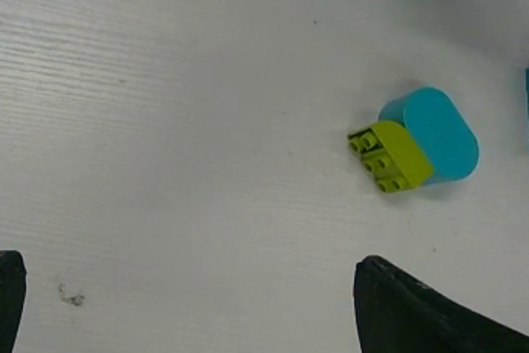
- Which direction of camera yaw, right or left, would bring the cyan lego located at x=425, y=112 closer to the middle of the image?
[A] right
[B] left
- [A] right
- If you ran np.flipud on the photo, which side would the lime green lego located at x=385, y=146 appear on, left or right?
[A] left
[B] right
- [B] right
